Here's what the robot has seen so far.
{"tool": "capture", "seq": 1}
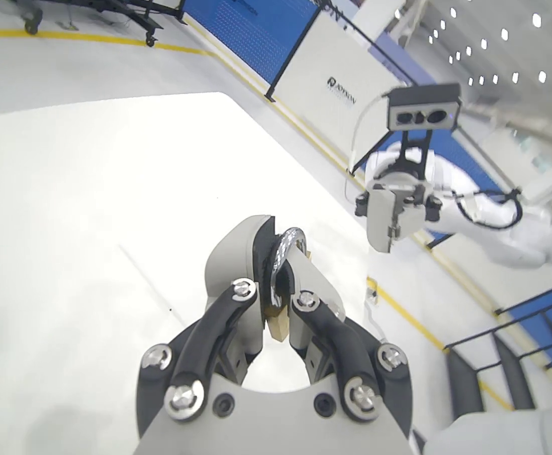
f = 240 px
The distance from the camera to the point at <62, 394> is 17cm.
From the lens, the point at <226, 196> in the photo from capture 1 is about 43cm away.
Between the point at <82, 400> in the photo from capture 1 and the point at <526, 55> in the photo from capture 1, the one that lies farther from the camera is the point at <526, 55> in the photo from capture 1.
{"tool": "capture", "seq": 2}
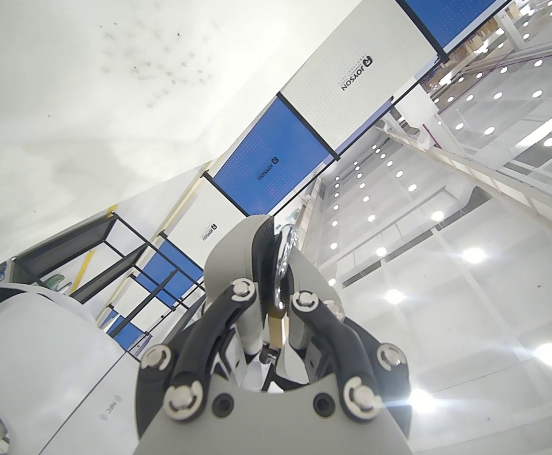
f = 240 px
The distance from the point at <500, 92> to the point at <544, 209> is 574cm.
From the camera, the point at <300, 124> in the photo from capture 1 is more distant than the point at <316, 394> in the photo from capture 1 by 309cm.
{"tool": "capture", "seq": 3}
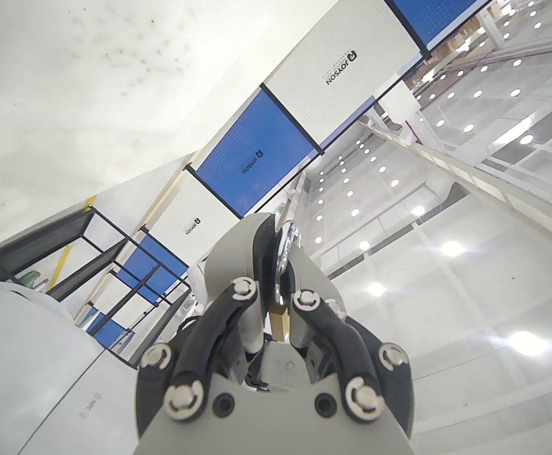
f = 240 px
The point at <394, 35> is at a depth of 238cm.
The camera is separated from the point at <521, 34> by 752cm.
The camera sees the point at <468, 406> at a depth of 483cm.
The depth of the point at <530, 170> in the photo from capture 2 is 623cm.
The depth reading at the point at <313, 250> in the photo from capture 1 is 50cm.
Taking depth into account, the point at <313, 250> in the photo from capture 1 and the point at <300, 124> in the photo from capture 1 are 300cm apart.
